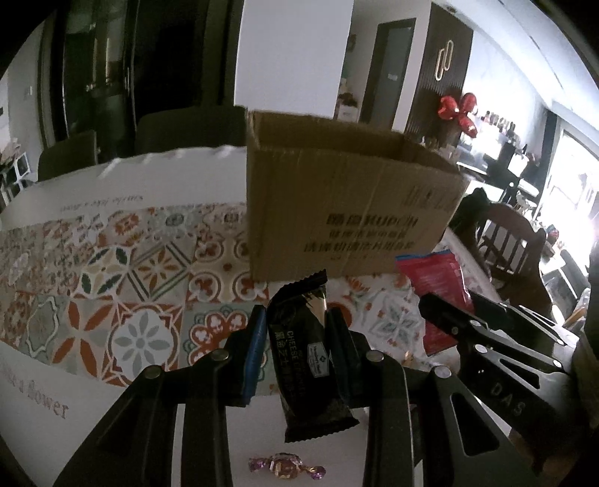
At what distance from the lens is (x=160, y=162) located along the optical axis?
18.17 inches

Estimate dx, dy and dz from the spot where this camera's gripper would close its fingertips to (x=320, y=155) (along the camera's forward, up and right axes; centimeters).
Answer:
(2.1, 10.5, 1.7)

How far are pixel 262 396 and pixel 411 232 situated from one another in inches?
8.57

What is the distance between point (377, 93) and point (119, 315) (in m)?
3.536

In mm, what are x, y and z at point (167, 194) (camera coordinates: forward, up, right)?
(360, 109, -234)

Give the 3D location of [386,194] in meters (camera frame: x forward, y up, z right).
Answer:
(0.185, 0.053, 0.078)

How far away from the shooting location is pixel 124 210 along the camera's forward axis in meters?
0.316

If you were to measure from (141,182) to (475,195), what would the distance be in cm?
77.1

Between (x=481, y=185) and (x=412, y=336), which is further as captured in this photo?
(x=481, y=185)

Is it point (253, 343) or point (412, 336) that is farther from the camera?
point (412, 336)

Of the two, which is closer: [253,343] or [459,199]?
[253,343]

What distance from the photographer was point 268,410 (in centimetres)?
15.6

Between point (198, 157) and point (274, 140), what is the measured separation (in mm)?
316

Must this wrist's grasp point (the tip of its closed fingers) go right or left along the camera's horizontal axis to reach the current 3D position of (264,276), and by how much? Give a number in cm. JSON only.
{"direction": "left", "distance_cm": 3.3}

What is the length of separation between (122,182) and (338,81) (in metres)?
1.237

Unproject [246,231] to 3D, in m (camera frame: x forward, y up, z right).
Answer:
(0.309, 0.032, -0.069)

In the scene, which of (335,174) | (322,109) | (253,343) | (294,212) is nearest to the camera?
(253,343)

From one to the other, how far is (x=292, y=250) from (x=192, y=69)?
4.912ft

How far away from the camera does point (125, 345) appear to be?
0.168 m

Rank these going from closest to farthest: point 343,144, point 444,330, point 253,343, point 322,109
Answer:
point 253,343 → point 444,330 → point 343,144 → point 322,109

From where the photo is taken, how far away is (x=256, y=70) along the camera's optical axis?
93.1 centimetres

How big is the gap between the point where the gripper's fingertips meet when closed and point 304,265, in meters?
0.110

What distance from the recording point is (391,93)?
2.207 meters

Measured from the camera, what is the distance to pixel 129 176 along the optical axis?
407mm

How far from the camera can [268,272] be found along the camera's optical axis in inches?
9.33

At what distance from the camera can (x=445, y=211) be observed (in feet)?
0.695

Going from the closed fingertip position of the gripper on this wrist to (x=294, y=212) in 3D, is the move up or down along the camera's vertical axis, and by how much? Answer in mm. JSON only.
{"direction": "up", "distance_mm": 69}
